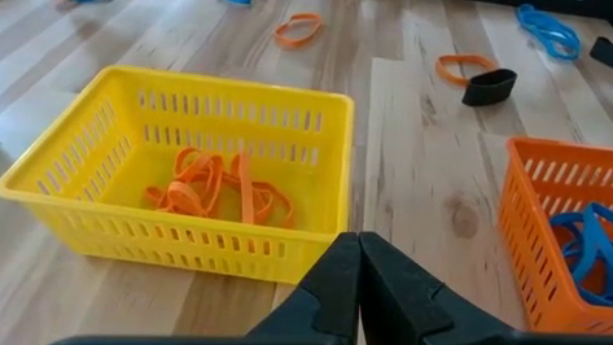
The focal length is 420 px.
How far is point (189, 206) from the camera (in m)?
0.218
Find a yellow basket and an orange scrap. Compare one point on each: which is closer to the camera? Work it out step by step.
Yellow basket: pixel (145, 112), depth ≈ 26.6 cm
Orange scrap: pixel (185, 200), depth ≈ 21.7 cm
Compare the depths: 21.7 < 26.6
Closer: orange scrap
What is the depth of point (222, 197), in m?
0.254
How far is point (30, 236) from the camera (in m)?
0.227
